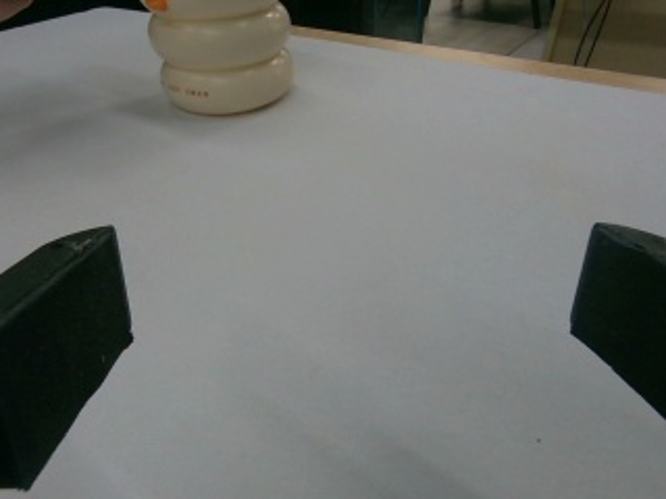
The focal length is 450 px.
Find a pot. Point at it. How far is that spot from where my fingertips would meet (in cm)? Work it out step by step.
Where the fingertips would meet: pixel (353, 275), depth ≈ 11.2 cm
Pot: pixel (221, 53), depth ≈ 30.1 cm
Ahead = object depth - fingertip depth = 30.1 - 11.2 = 18.9 cm
Right of the fingertips ≈ -7.3 cm
Down from the fingertips ≈ -13.8 cm
Distance = √(ahead² + right² + down²) = √(18.9² + (-7.3)² + (-13.8)²) = 24.5 cm
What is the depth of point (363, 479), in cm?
13.2
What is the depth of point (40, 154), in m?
0.301
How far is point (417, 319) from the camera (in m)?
0.177
